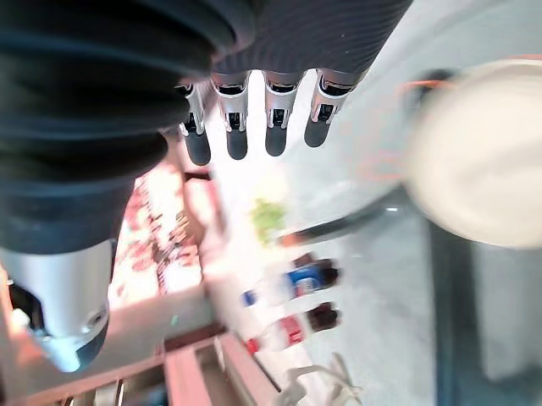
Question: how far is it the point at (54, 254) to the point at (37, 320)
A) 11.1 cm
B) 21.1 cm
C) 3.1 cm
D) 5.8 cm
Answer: D) 5.8 cm

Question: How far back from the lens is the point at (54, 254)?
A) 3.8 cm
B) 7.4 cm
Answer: B) 7.4 cm

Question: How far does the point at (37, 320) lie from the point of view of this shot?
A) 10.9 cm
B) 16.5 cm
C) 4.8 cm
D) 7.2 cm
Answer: A) 10.9 cm

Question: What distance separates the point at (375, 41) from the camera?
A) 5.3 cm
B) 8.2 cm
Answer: B) 8.2 cm

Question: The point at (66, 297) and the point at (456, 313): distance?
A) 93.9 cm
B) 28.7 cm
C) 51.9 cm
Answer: C) 51.9 cm

